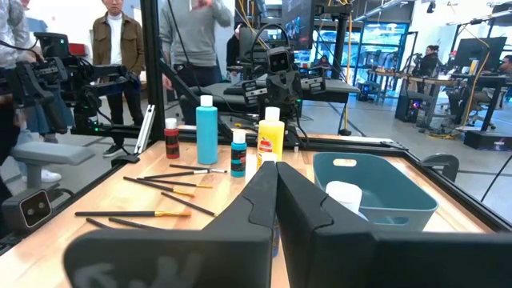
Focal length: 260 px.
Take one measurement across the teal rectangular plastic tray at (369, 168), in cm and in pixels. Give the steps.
Physical span ≈ 22.0 cm
Edges: (323, 153), (425, 224)
Span in pixels = √((425 − 323)² + (224 − 153)²) = 124 px
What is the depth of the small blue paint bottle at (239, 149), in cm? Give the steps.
Physical span ≈ 10.4 cm
Edges: (239, 130), (239, 177)
Span in pixels = 177 − 130 = 47 px
Distance = focal length × physical span / span in pixels = 260 × 10.4 / 47 = 57.5 cm
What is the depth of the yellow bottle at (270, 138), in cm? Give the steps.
Physical span ≈ 4.6 cm
Edges: (258, 137), (282, 139)
Span in pixels = √((282 − 258)² + (139 − 137)²) = 24 px
Distance = focal length × physical span / span in pixels = 260 × 4.6 / 24 = 49.8 cm
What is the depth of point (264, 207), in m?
0.07
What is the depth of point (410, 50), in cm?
505.6
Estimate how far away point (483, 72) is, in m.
3.66
